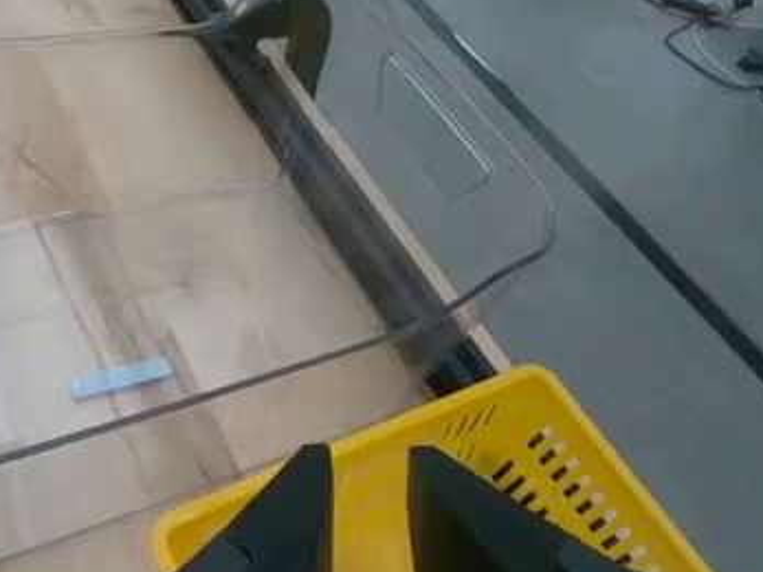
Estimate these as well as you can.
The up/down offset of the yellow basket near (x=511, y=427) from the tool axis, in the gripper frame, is 6.4 centimeters down.
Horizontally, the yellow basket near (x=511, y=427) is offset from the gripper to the right.
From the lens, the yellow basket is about 26.5 centimeters away.
